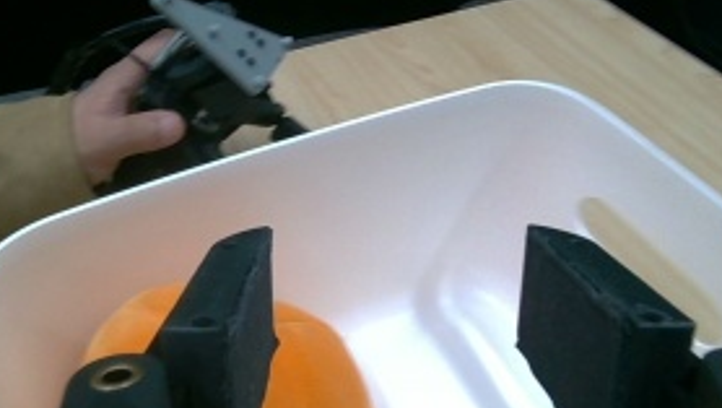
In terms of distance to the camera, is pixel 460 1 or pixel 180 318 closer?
pixel 180 318

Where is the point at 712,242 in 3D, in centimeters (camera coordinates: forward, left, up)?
(21.4, -13.2, -1.5)

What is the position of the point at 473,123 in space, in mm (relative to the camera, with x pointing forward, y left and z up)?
(266, -52, 37)

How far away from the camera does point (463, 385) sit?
1.018 ft

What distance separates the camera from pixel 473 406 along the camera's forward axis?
30.2 centimetres

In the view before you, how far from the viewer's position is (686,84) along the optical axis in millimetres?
523

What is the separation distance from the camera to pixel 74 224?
201 mm

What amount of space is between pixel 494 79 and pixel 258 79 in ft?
0.92

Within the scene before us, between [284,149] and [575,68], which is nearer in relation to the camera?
[284,149]

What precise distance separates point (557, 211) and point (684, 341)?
218mm

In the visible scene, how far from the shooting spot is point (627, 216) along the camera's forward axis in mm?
247

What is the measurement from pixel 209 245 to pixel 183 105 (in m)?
0.13

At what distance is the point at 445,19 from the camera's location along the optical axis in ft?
1.96

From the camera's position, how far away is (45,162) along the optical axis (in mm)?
316

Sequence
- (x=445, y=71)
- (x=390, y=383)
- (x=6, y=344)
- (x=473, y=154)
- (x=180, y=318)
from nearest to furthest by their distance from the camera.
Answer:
(x=180, y=318)
(x=6, y=344)
(x=473, y=154)
(x=390, y=383)
(x=445, y=71)

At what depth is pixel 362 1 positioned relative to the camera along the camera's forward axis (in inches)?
59.26

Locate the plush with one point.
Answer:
[320, 398]
